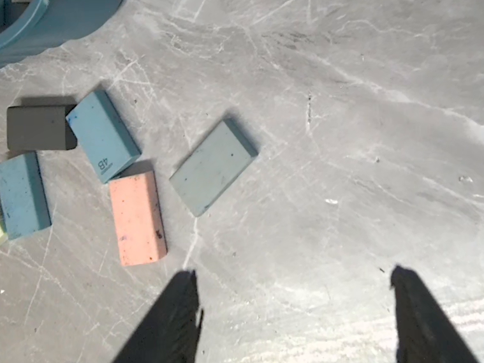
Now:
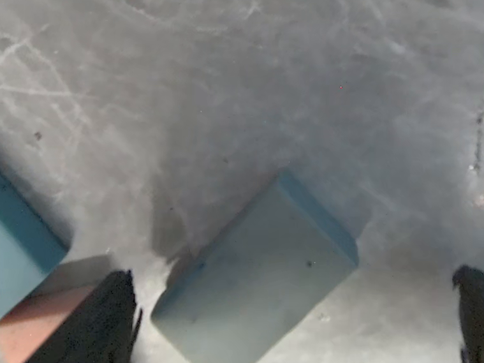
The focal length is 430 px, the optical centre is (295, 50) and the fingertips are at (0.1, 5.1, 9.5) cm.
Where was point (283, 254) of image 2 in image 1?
[221, 149]
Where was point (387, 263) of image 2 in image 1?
[272, 166]
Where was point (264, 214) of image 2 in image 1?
[217, 132]
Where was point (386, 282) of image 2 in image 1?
[271, 176]
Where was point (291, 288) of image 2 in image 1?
[224, 166]
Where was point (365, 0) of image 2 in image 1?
[263, 46]
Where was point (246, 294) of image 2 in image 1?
[206, 168]
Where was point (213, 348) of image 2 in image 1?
[193, 193]
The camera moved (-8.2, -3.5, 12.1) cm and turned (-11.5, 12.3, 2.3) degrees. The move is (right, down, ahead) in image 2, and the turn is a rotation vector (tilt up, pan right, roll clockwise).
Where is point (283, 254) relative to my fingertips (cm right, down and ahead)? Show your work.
In image 1: (221, 149)
Lens distortion: small
With the camera's turn undone = (221, 149) rotated by (11.5, -12.3, -2.3) degrees = (126, 69)
Shift in y = 69 - 254 = -185 px
Pixels from centre = 69 - 50 = 19 px
Depth = (focal length × move down - pixels from centre × move ahead) / shift = (430 × (-3.5) - 19 × 12.1) / (-185) = (-1505 - 229.9) / (-185) = -1734.9 / (-185) = 9.4 cm
Right of the camera ≈ -0.3 cm
Down from the camera ≈ 4.1 cm
Offset = (right, down, depth) - fingertips = (-0.3, 4.1, 9.4) - (0.1, 5.1, 9.5) = (-0.4, -1.0, -0.1) cm
Would closing now pinch that exact spot? yes
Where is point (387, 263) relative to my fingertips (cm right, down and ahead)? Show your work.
In image 1: (272, 166)
Lens distortion: small
With the camera's turn undone = (272, 166) rotated by (11.5, -12.3, -2.3) degrees = (182, 82)
Shift in x = 182 - 387 = -205 px
Pixels from centre = 182 - 295 = -113 px
Depth = (focal length × move right - pixels from centre × move ahead) / shift = (430 × (-8.2) - (-113) × 12.1) / (-205) = (-3526 - (-1367.3)) / (-205) = -2158.7 / (-205) = 10.5 cm
Right of the camera ≈ 2.2 cm
Down from the camera ≈ 4.9 cm
Offset = (right, down, depth) - fingertips = (2.2, 4.9, 10.5) - (0.1, 5.1, 9.5) = (2.1, -0.2, 1.0) cm
Would closing now pinch that exact spot? maybe
